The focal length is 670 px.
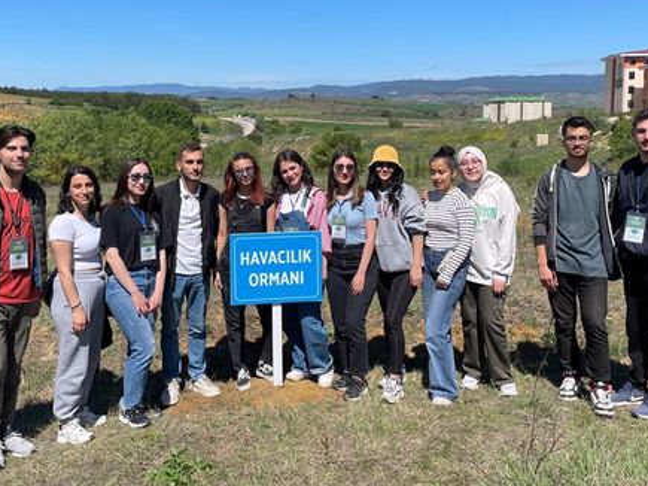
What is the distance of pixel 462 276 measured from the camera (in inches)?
204

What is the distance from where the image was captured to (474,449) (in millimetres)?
4449

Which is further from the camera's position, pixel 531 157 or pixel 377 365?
pixel 531 157

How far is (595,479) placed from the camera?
3.28 meters

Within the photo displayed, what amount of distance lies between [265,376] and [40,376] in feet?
6.94

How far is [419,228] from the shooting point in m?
5.12

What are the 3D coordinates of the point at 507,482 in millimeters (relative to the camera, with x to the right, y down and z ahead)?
(920, 1204, 3431)

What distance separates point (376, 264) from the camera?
5.27 meters

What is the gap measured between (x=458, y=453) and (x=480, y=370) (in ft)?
4.43

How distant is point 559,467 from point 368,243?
2.16m

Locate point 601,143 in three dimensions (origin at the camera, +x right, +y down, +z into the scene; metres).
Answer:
(15.12, -5.41, 37.38)

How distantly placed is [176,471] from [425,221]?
8.42ft

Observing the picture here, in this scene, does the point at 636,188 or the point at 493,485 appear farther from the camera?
the point at 636,188

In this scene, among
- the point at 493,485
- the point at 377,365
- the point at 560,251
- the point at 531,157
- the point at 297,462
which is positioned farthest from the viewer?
the point at 531,157

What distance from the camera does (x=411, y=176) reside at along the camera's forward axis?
27699mm

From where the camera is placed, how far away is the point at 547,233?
16.8 feet

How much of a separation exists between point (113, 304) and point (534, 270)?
597 cm

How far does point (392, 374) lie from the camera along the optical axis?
5.40 meters

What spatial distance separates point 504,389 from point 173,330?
267 cm

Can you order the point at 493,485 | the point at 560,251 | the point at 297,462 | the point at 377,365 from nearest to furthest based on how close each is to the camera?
the point at 493,485, the point at 297,462, the point at 560,251, the point at 377,365

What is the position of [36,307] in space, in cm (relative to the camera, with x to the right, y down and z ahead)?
(-194, 44, 448)

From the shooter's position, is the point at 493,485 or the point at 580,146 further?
the point at 580,146

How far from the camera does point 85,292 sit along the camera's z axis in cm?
454
